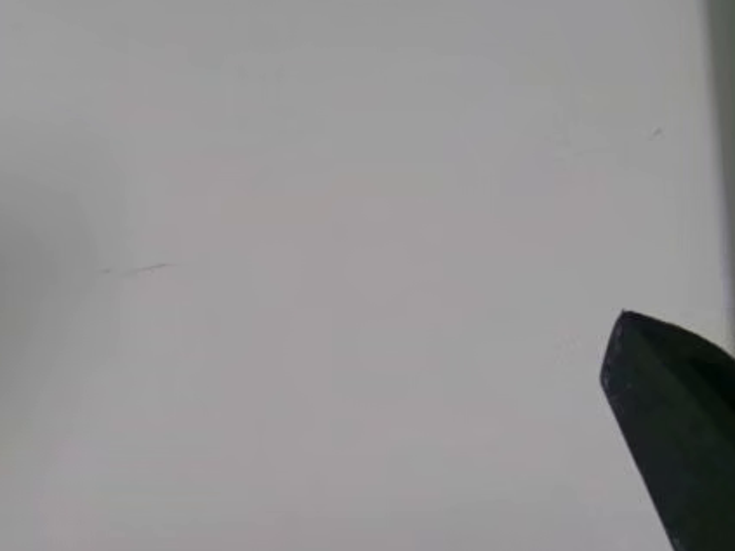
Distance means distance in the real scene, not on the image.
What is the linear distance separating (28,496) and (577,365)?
13.6 cm

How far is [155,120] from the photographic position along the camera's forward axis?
278 mm

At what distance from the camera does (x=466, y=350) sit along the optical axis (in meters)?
0.283

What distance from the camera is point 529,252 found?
28.9cm

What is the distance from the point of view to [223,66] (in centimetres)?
28.3

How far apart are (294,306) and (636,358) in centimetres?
16.0

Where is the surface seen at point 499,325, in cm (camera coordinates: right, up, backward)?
(3.0, -1.3, -28.5)

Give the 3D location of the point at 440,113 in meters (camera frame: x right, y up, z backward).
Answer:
(0.016, 0.039, -0.290)

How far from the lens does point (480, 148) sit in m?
0.291

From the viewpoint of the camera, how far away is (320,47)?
288mm

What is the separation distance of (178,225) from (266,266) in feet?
0.079

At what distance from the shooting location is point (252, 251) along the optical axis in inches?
10.92

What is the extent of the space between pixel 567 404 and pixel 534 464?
1.7 cm

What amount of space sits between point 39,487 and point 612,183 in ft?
0.517

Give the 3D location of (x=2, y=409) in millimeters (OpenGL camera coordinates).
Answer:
(-88, -32, -261)

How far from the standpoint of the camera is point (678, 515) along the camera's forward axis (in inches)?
4.53

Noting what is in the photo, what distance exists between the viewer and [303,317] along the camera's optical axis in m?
0.277
